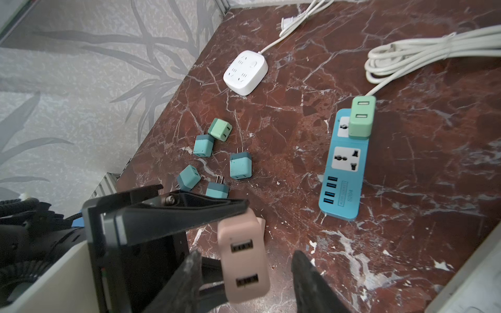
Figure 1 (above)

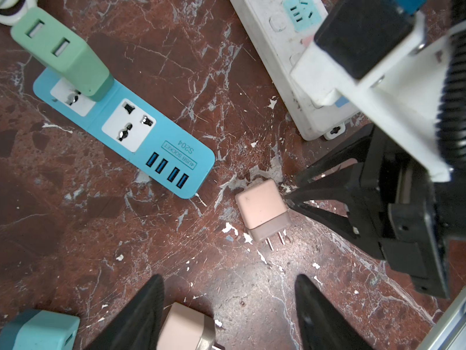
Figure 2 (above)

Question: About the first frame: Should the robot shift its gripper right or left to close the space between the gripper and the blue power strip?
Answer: Right

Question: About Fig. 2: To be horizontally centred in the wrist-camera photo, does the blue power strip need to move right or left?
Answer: Right

